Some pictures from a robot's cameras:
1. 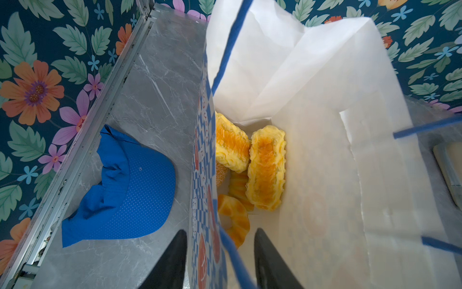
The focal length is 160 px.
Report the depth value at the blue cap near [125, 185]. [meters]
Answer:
approx. 0.295 metres
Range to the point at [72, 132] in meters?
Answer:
approx. 0.369 metres
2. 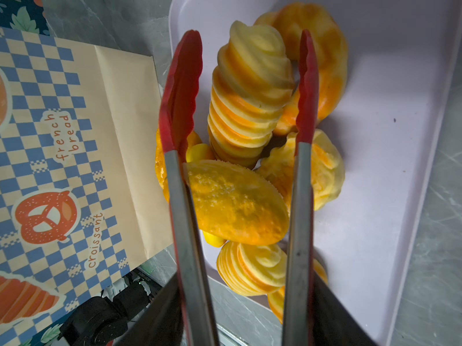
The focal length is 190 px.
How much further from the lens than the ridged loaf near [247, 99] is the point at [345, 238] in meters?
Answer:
approx. 0.061 metres
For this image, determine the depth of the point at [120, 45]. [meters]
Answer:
approx. 0.331 metres
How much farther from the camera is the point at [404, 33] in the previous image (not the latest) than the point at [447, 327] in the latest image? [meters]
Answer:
0.257 metres
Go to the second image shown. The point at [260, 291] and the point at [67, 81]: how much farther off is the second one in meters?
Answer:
approx. 0.046 metres
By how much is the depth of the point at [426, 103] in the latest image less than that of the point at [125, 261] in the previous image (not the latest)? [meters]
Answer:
0.161 metres
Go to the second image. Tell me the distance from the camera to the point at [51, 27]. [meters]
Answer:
approx. 0.447 metres
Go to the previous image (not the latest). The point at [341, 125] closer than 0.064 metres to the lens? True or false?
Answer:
false
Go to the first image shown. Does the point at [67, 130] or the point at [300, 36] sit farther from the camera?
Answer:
the point at [67, 130]
